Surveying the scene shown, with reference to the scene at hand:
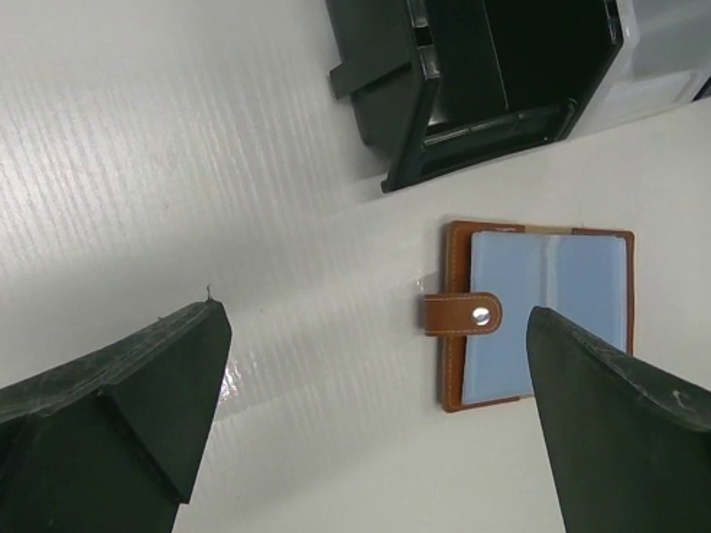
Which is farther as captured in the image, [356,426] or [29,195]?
[356,426]

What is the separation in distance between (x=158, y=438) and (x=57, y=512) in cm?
3.1

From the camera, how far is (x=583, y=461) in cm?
10.2

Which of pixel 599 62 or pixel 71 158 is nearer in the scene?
pixel 71 158

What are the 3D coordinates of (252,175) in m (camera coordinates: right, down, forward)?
(-0.047, -0.042, 0.261)

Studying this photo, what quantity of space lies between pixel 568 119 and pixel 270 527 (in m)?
0.252

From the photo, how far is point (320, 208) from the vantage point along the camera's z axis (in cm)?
27.6

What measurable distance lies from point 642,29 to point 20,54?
1.167 ft

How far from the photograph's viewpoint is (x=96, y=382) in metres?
0.092

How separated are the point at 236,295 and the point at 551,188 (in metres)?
0.204

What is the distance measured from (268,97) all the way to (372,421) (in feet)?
0.551

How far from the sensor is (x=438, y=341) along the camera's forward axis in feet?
1.015

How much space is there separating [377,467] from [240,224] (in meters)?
0.143

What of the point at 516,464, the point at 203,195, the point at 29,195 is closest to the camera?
the point at 29,195

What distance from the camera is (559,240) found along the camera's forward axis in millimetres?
334

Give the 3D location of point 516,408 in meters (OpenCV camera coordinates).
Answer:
(0.097, 0.085, 0.336)

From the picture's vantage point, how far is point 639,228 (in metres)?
0.381

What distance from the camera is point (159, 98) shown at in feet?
0.798

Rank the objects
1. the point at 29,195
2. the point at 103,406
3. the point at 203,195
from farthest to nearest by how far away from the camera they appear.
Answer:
the point at 203,195
the point at 29,195
the point at 103,406

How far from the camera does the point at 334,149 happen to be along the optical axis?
278 millimetres

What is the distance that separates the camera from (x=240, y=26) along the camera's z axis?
0.841 feet

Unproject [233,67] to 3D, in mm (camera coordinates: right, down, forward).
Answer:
(-55, -90, 256)

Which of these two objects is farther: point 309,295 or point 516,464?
point 516,464
